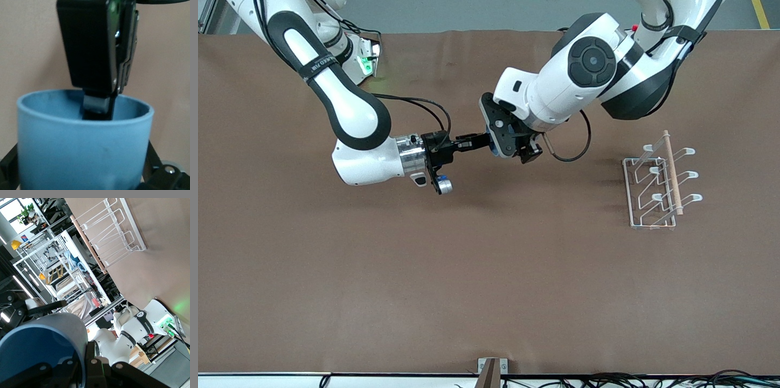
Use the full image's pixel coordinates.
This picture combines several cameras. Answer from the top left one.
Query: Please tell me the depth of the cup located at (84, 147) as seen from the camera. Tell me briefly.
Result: It's roughly 9.0 cm from the lens.
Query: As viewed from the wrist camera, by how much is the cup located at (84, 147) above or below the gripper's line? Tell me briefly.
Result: Jog 3.6 cm up.
